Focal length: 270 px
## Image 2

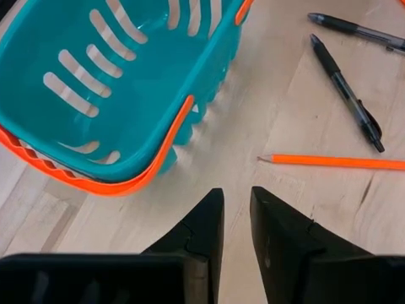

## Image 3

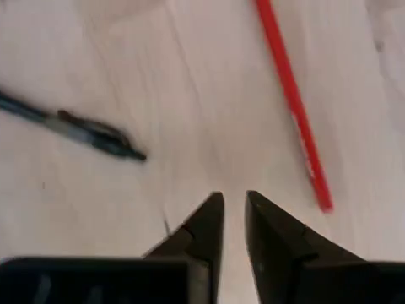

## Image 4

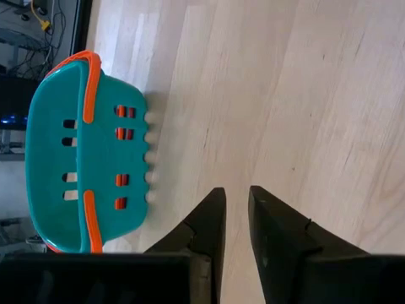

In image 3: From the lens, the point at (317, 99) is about 14.2cm away.
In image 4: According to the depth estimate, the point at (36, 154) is 37.4cm from the camera.
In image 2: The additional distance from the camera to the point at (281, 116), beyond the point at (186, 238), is 20.6cm.
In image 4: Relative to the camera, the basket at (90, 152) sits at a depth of 27.1cm.
